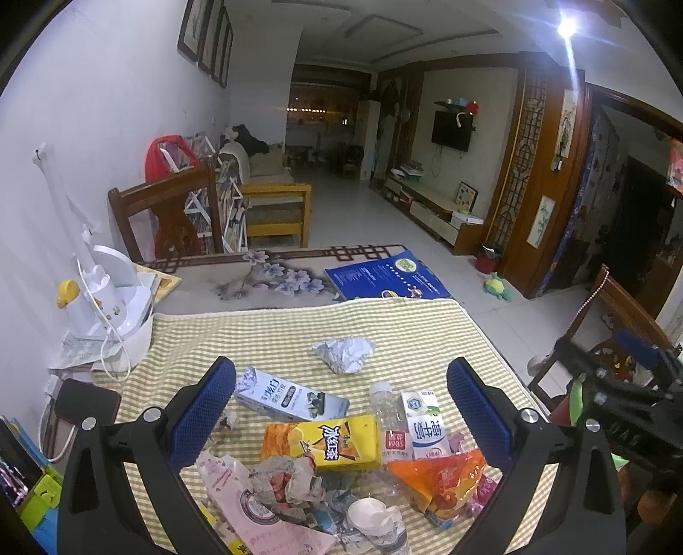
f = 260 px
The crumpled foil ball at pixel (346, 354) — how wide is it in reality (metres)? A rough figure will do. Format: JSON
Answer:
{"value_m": 0.06}
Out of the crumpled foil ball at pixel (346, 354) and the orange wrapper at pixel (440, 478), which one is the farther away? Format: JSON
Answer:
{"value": "crumpled foil ball"}
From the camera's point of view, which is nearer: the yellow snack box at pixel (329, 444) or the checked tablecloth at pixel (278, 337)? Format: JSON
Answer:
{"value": "yellow snack box"}
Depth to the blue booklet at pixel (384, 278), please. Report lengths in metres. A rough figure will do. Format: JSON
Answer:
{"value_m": 0.61}
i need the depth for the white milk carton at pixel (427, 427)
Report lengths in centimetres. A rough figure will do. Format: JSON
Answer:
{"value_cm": 29}
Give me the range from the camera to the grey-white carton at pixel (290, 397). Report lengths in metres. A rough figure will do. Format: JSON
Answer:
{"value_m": 0.31}
